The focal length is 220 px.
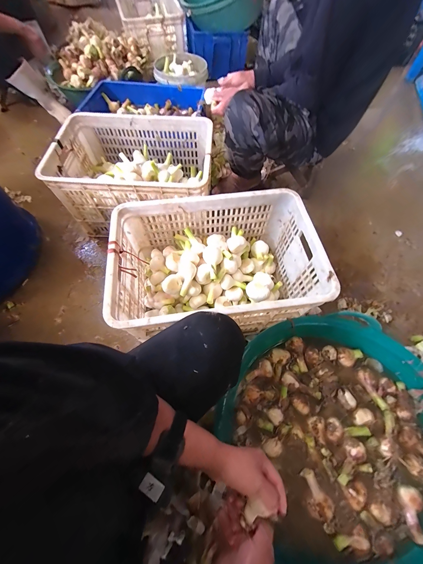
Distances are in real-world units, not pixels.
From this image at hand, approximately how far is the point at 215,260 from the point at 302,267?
0.26 meters

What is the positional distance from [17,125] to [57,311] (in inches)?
54.07

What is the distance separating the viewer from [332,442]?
52.2 cm

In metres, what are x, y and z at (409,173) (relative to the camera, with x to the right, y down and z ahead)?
(0.999, -0.550, 1.085)

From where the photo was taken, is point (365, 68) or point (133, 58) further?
point (133, 58)

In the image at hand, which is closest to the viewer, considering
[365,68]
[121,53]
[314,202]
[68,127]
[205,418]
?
[205,418]

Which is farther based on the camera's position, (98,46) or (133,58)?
(133,58)

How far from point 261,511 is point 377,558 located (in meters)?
0.37

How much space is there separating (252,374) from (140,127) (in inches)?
37.83

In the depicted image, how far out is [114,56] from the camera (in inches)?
43.90

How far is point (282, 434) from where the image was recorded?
0.52 metres

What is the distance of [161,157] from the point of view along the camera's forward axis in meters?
0.92

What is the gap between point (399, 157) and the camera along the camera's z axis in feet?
3.59

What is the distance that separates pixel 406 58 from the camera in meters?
1.56

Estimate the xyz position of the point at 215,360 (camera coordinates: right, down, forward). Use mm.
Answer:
(7, 134, 368)

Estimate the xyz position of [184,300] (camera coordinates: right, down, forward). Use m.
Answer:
(-0.087, 0.061, 0.699)

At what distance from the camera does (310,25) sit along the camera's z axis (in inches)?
22.66

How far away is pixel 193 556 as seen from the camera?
0.37 m

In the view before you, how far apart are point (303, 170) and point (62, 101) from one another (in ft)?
5.17

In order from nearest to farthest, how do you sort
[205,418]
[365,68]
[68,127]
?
1. [205,418]
2. [365,68]
3. [68,127]

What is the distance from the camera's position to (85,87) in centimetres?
111.8

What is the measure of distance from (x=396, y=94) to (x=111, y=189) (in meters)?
2.21

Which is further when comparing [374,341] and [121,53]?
[121,53]
